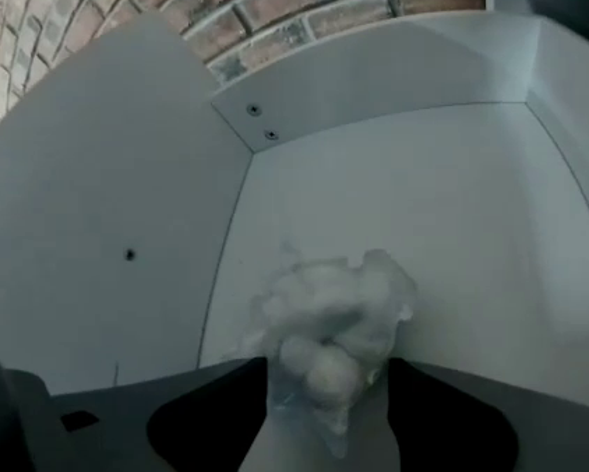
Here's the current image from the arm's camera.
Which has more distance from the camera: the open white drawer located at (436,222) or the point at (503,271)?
open white drawer located at (436,222)
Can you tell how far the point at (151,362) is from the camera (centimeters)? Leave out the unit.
12
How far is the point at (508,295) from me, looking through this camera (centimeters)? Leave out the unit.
7
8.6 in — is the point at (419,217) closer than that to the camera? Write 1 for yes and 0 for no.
1
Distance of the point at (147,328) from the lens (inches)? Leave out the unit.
5
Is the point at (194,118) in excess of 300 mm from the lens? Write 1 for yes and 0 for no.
0
